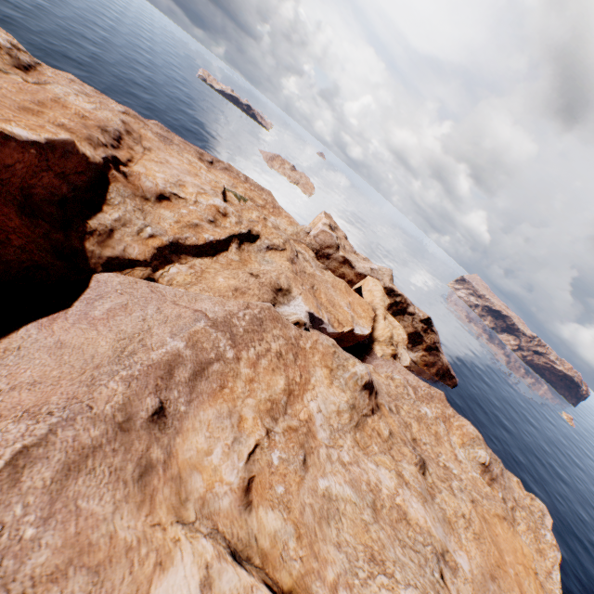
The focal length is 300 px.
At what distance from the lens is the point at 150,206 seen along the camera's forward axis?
30.7 meters

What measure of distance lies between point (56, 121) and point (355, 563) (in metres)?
37.5

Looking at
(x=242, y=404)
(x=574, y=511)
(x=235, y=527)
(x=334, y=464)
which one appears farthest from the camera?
(x=574, y=511)

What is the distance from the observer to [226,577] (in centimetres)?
1191

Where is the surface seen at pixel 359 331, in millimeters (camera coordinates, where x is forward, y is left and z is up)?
(42719, -9011, -5006)

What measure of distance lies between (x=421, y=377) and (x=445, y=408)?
23730mm

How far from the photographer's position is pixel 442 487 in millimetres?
25641

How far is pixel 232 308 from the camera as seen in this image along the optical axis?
23766 millimetres

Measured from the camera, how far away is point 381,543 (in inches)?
688

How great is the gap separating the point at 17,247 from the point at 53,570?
1650cm

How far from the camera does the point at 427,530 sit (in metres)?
20.5

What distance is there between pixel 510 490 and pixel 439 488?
26585 mm

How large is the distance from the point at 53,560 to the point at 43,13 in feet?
403

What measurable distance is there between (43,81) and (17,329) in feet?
101

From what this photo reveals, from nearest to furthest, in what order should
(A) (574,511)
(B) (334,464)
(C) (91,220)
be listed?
1. (B) (334,464)
2. (C) (91,220)
3. (A) (574,511)

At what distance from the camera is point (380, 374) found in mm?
38938

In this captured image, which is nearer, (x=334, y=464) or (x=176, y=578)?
(x=176, y=578)

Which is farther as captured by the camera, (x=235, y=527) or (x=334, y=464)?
(x=334, y=464)

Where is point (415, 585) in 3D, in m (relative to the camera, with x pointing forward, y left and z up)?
(15.93, -6.35, -15.46)

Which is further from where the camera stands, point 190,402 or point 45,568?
point 190,402

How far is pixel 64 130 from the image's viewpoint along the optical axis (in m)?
23.8

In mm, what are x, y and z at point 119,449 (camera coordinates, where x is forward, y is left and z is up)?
(12852, 7691, -6607)

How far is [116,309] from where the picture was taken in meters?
19.8
